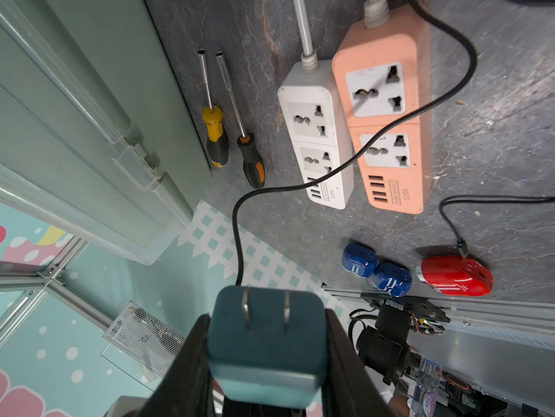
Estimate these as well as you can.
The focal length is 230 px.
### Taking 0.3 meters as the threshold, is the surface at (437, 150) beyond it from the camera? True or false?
False

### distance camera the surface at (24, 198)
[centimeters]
20.9 centimeters

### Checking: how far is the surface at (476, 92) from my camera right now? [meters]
0.159 meters

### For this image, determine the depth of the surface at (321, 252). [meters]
0.550 meters

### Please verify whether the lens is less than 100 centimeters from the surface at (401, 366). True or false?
True

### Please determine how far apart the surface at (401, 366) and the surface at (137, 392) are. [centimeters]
67.3 centimeters

